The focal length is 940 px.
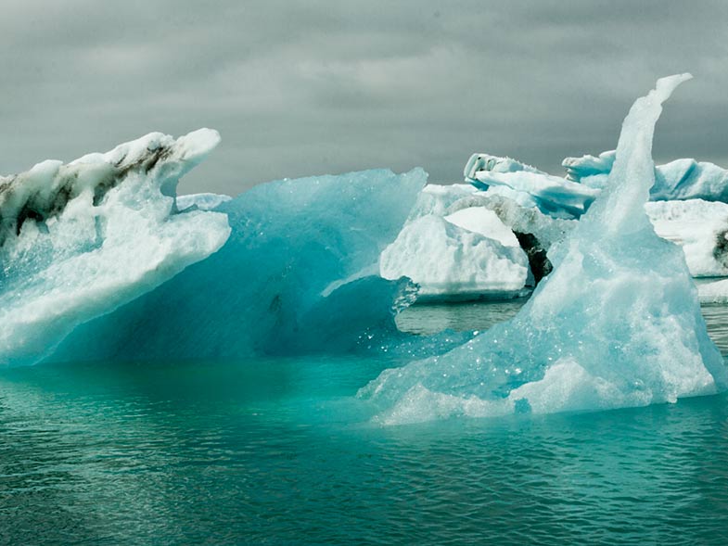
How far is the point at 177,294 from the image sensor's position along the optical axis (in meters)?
10.2

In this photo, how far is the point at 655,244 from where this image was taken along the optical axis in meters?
7.33

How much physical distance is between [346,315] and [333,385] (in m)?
3.16

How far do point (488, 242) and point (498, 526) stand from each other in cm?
1766

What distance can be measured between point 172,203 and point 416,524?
6406 mm

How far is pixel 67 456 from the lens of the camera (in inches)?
219

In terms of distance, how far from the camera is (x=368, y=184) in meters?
10.5

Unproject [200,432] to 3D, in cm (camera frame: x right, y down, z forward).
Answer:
(-108, 105, 621)

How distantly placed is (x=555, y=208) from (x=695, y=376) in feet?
97.6

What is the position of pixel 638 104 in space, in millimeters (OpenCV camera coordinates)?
(2186, -1344, 7440)

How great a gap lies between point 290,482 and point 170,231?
4.80m

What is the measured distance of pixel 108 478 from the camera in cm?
498

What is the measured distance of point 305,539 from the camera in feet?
12.9

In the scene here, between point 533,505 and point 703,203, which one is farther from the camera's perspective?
point 703,203

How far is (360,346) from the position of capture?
36.9ft

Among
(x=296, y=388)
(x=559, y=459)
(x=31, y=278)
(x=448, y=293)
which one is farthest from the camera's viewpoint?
(x=448, y=293)

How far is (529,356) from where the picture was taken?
6.78m

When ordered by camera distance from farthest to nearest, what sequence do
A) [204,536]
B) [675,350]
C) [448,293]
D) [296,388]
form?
[448,293] > [296,388] > [675,350] > [204,536]

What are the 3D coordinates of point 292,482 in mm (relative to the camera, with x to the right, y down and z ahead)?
(-367, 1078, 4825)

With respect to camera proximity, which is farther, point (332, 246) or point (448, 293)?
point (448, 293)

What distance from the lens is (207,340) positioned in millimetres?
10615

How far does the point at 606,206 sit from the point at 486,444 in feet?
8.99

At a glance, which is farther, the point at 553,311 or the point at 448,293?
the point at 448,293
